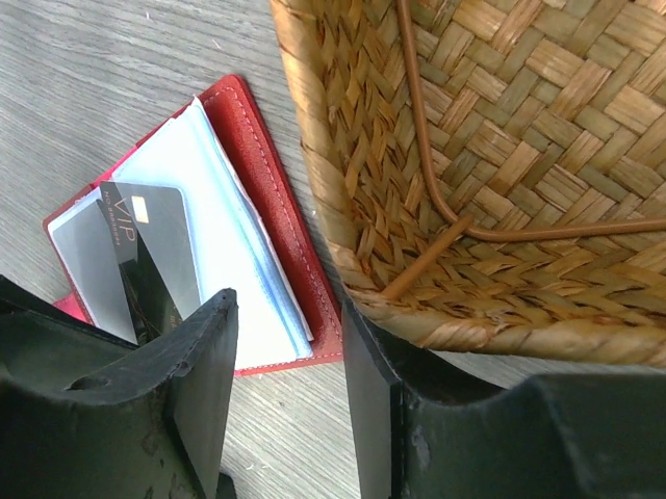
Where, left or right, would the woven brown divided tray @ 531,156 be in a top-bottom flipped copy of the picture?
Right.
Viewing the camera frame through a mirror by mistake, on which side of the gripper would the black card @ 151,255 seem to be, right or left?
Right.
